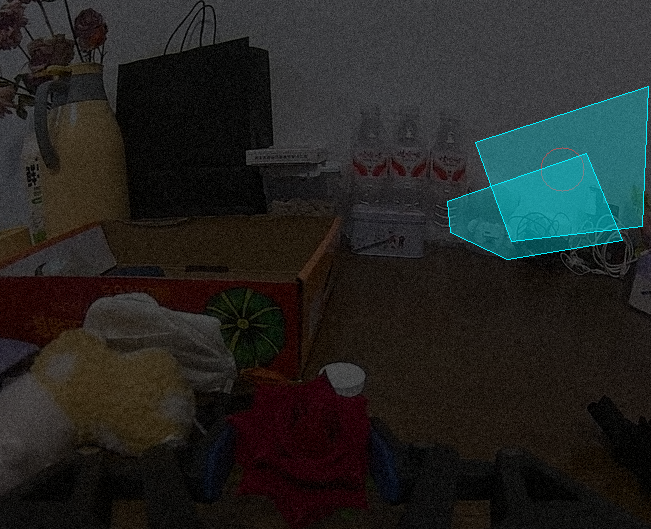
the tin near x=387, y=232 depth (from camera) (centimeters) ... 55.8
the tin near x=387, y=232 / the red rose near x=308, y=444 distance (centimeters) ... 46.5
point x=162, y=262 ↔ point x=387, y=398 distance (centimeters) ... 36.6
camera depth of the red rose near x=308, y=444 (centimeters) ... 11.3
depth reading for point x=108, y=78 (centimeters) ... 67.5
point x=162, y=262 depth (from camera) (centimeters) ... 49.7
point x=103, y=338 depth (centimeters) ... 20.2
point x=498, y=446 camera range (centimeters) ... 19.8
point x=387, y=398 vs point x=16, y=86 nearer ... point x=387, y=398
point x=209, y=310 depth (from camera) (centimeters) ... 25.2
